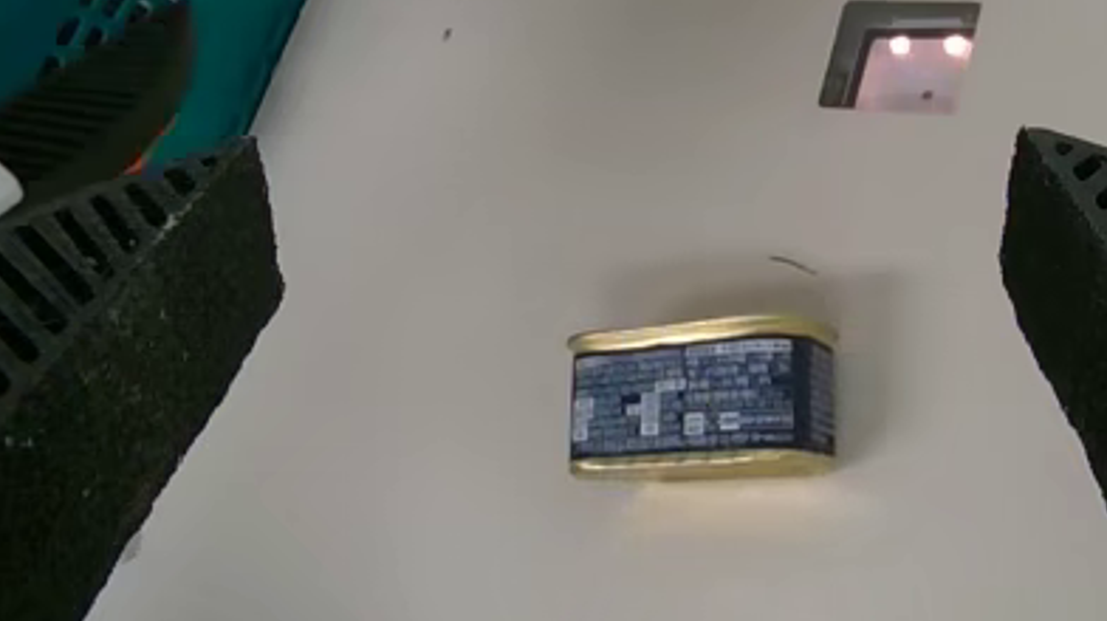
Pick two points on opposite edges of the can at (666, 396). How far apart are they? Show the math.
True span ≈ 9.7 cm
Endpoints: (571, 396), (834, 396)
Apparent span = 834 − 571 = 263 px
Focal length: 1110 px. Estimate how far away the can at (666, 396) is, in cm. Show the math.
Depth = focal length × true span ÷ apparent span = 1110 × 9.7 ÷ 263 = 40.9 cm
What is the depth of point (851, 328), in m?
0.429
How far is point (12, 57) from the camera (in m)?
0.778
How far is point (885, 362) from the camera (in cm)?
41.7
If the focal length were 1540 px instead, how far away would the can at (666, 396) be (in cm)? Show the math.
Depth = focal length × true span ÷ apparent span = 1540 × 9.7 ÷ 263 = 56.8 cm
